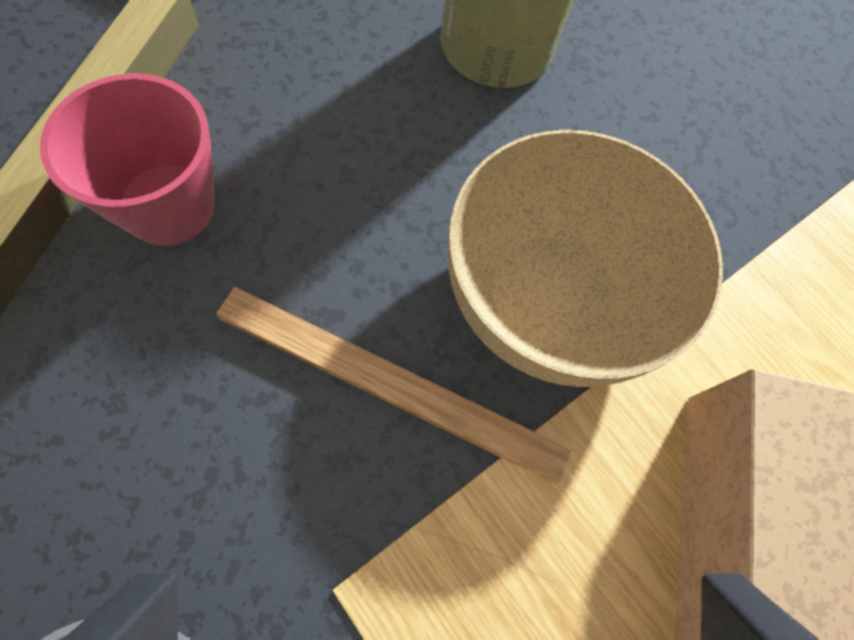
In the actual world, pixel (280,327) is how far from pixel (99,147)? 4.5 inches
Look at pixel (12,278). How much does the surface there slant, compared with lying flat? 90°
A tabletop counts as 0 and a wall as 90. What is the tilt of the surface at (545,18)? 90°
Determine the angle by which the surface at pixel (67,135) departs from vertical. 11°
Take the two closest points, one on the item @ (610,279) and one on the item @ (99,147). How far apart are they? 4.1 inches
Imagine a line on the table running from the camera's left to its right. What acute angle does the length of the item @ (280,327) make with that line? 25°
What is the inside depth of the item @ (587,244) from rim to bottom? 1.9 inches
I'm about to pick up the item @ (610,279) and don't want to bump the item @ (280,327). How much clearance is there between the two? 0.9 inches
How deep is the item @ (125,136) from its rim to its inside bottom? 1.9 inches
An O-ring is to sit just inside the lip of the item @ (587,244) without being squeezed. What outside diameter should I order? 4.3 inches
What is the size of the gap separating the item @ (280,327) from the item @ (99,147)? 1.4 inches
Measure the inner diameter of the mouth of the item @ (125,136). 2.4 inches
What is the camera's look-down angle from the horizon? 69°
